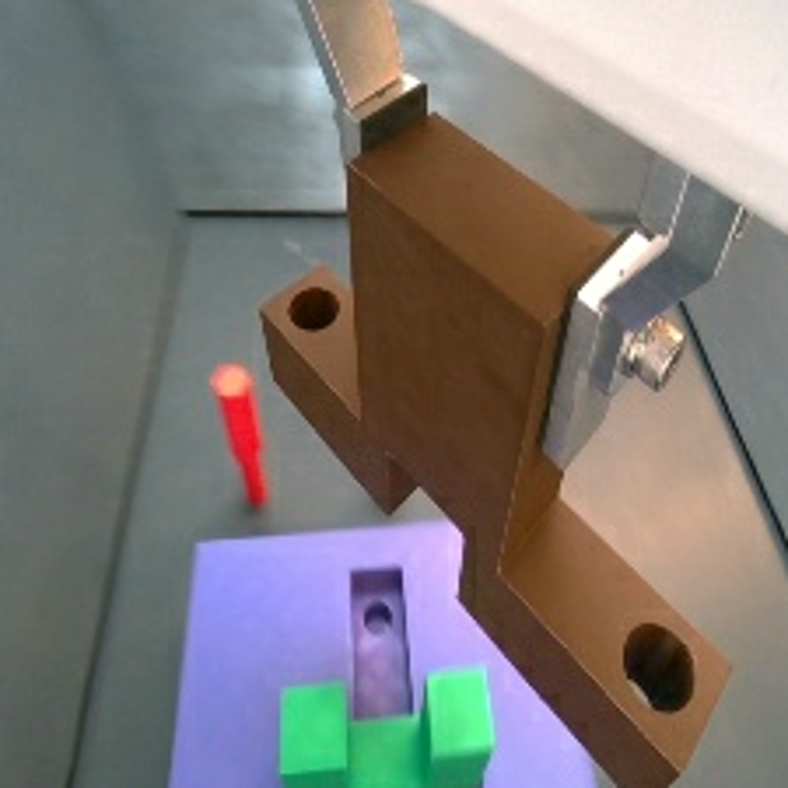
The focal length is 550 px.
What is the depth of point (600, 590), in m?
0.171
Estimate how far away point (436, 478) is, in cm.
17.4
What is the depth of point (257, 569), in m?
0.351
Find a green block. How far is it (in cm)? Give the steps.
Pixel: (316, 716)
Edges: (281, 749), (348, 749)
Size in pixels = 348 - 281 = 67 px
True size ~ 3.0 cm
Distance = focal length * true size / size in pixels = 550 * 3.0 / 67 = 24.6 cm
